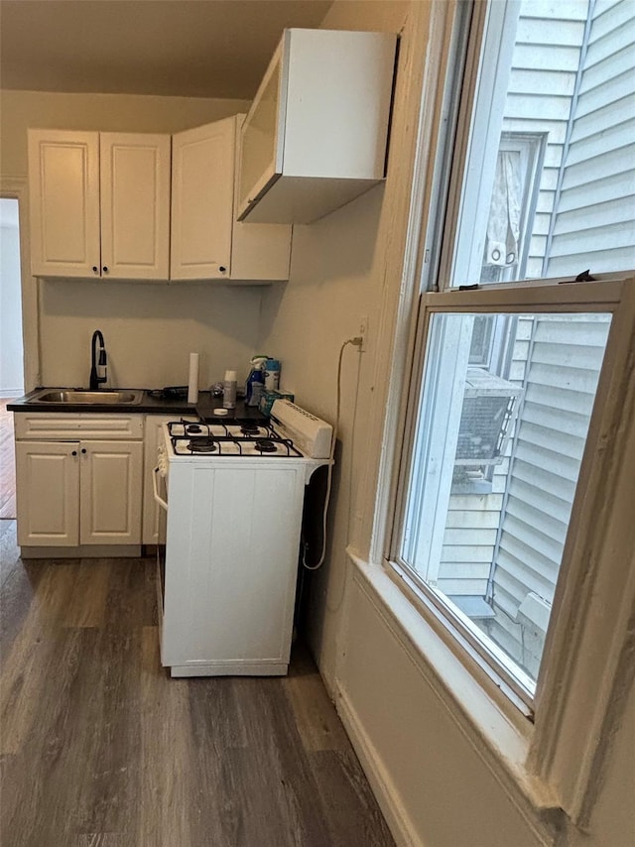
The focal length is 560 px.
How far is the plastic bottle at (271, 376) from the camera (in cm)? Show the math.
Opposite edges: (274, 358), (270, 391)
Real size ~ 17.6 cm
Size in the image = sqrt((274 - 270)**2 + (391 - 358)**2) = 33 px
Distance = focal length * real size / size in the image = 560 * 17.6 / 33 = 298.7 cm
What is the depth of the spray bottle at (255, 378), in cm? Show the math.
Opposite edges: (258, 355), (253, 406)
Real size ~ 28.7 cm
Size in the image = sqrt((258 - 253)**2 + (406 - 355)**2) = 51 px
Distance = focal length * real size / size in the image = 560 * 28.7 / 51 = 315.1 cm
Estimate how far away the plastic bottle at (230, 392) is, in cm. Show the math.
Opposite edges: (231, 370), (228, 409)
Real size ~ 21.7 cm
Size in the image = sqrt((231 - 228)**2 + (409 - 370)**2) = 39 px
Distance = focal length * real size / size in the image = 560 * 21.7 / 39 = 311.6 cm
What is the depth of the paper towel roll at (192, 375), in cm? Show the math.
Opposite edges: (194, 352), (192, 404)
Real size ~ 30.1 cm
Size in the image = sqrt((194 - 192)**2 + (404 - 352)**2) = 52 px
Distance = focal length * real size / size in the image = 560 * 30.1 / 52 = 324.2 cm
